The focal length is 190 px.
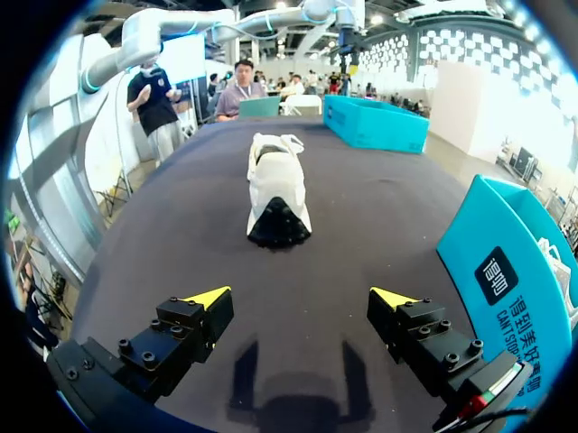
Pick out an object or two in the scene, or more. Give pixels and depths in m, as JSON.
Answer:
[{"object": "shoe", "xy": [275, 185], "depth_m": 0.204}]

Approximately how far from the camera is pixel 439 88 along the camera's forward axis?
3.40 m

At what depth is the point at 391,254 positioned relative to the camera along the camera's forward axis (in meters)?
0.25

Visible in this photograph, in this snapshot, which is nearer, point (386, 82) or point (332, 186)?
point (332, 186)

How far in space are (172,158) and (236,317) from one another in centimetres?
61.0

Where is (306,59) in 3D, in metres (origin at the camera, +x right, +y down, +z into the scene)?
(0.167, -5.512, 4.734)

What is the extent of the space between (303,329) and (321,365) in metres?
0.04

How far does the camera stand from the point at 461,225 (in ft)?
0.64

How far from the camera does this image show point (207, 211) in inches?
12.28

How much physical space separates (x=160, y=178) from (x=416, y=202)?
25.80 inches

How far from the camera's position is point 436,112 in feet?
12.79

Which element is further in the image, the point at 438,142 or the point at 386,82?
the point at 386,82

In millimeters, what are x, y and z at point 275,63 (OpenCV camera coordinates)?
(-878, -5389, 4771)

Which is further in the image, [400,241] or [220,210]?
[220,210]

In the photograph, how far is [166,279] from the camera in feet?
0.67

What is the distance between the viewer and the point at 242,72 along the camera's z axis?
134.2 cm

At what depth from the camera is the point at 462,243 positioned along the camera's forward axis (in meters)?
0.19

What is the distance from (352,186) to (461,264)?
25.8cm
